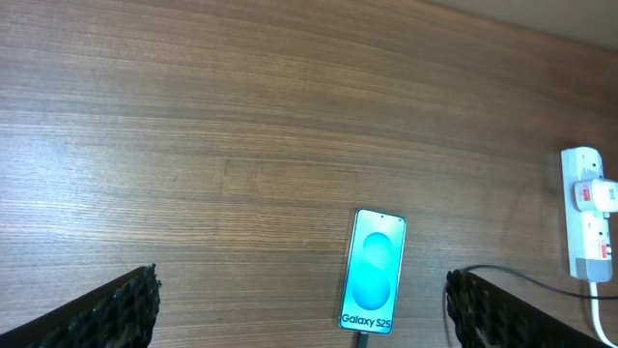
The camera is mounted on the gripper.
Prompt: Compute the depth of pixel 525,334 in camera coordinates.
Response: 6.7 cm

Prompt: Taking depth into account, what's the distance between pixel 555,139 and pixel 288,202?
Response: 47.1 cm

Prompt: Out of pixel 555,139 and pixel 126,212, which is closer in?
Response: pixel 126,212

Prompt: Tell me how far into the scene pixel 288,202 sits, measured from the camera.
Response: 38.6 cm

